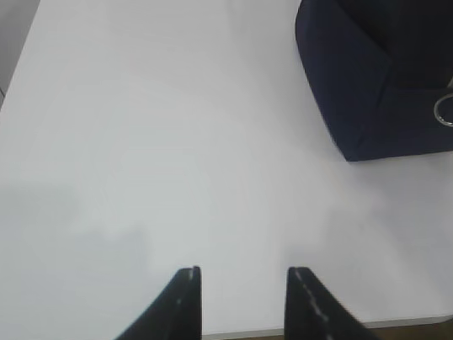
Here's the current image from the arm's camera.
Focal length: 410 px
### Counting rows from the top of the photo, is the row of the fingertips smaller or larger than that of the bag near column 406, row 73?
larger

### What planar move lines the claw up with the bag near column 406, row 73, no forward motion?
right: 0.126m, up: 0.040m

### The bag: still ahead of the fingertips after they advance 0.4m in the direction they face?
no

